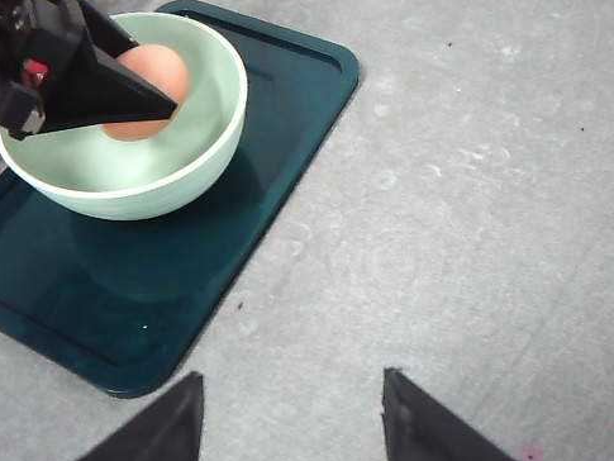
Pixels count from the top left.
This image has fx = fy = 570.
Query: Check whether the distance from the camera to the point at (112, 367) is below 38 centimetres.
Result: yes
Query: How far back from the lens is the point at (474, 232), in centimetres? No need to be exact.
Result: 33 centimetres or so.
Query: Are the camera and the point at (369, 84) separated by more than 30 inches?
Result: no
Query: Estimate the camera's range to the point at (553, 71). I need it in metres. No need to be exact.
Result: I'd estimate 0.39 metres.
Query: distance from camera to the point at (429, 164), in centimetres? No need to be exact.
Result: 35 centimetres or so.
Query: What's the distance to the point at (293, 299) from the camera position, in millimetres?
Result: Maybe 307 millimetres.
